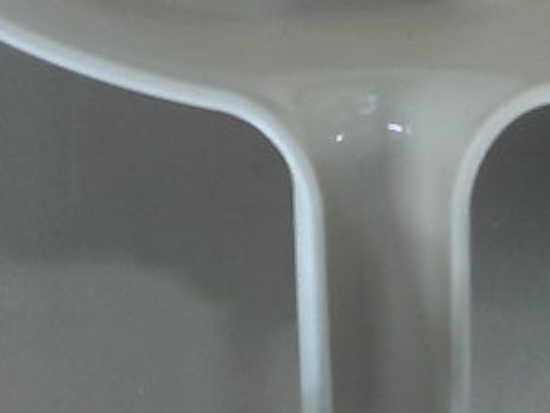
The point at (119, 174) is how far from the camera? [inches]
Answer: I'd say 8.3in.
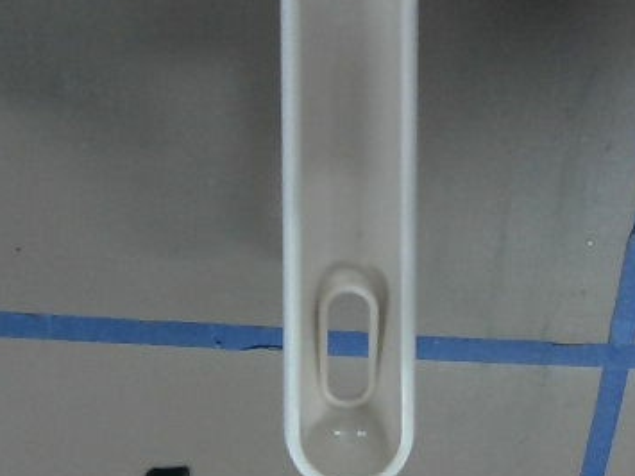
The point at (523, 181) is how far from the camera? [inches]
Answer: I'd say 10.7in.
